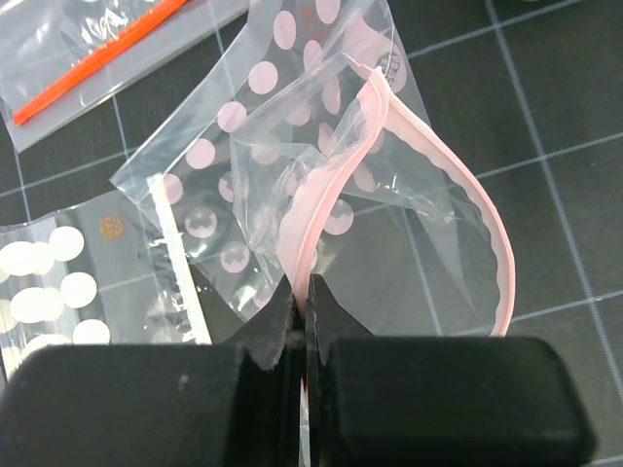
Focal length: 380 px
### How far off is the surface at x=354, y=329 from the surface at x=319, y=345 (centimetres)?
1.4 centimetres or so.

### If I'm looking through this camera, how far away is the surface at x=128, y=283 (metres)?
0.314 metres, roughly.

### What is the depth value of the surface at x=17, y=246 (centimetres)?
The camera is 32.8 centimetres from the surface at x=17, y=246.

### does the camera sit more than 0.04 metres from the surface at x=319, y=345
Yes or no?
yes

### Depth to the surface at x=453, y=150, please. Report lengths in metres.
That's 0.288 metres.

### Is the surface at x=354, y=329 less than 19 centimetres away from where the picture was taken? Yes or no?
yes

